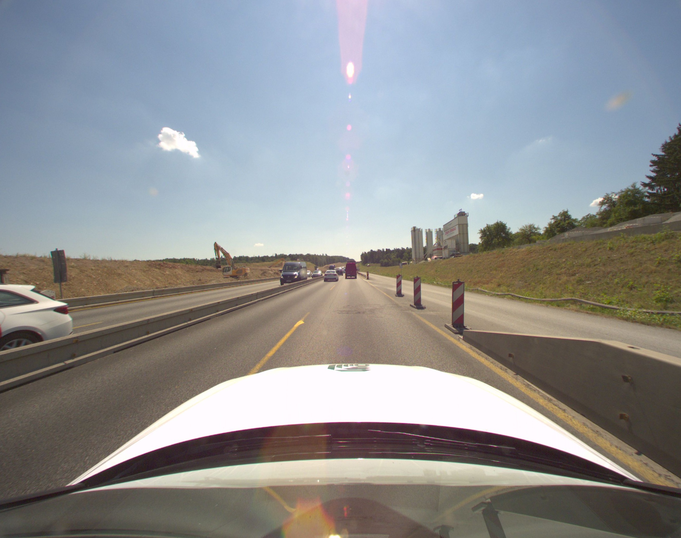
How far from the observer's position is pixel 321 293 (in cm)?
1667

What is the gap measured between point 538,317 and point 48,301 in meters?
11.6

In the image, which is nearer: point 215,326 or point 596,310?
point 215,326

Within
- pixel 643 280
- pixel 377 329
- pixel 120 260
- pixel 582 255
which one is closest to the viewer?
pixel 377 329

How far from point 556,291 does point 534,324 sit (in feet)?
33.5

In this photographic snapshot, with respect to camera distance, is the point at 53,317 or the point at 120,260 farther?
the point at 120,260

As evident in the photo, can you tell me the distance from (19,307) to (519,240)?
85.0 m

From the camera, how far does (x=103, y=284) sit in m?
37.9

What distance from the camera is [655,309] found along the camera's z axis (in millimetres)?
7622

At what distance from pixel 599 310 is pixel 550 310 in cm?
197

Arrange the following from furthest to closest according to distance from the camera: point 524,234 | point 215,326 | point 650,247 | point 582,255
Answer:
point 524,234
point 582,255
point 650,247
point 215,326

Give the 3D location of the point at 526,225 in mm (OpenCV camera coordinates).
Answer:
(50236, -11469, 70651)

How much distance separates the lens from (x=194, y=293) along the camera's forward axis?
18510 mm

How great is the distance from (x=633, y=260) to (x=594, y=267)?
5.43 feet

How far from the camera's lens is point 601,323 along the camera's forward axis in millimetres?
7029

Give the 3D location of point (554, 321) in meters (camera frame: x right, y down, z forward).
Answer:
(5.98, 1.53, 7.26)

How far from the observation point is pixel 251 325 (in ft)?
23.3

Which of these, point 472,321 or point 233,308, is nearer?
point 472,321

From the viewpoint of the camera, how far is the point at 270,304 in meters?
11.5

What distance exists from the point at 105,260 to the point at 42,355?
56156 millimetres

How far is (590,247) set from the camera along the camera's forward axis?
16360 mm

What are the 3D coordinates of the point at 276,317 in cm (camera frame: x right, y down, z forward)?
(-225, 161, 831)

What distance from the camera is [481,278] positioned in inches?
925
